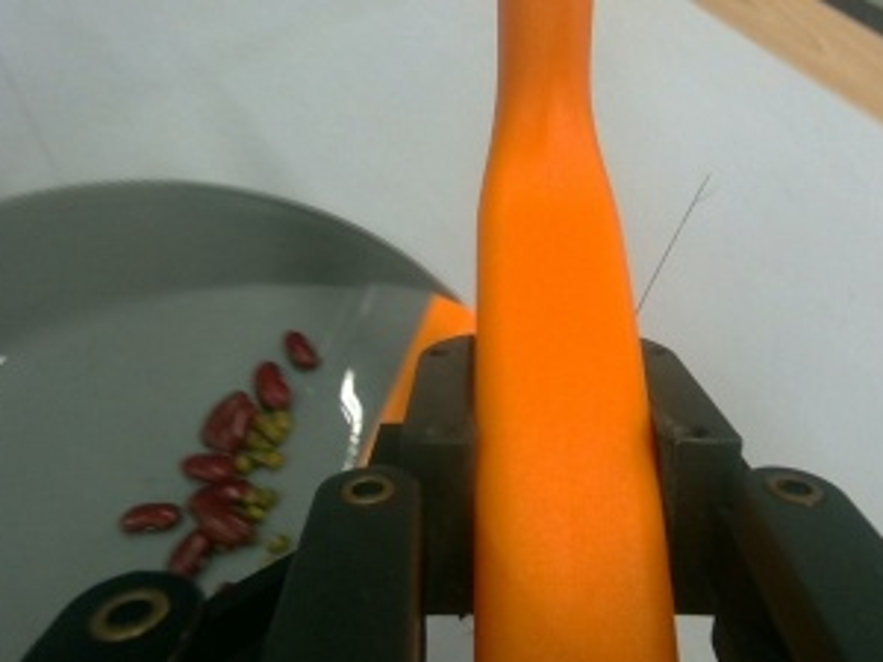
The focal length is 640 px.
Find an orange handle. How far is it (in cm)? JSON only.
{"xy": [575, 589], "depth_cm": 7.1}
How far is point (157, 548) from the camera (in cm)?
16.6
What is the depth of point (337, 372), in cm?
19.7
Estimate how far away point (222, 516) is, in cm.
16.8
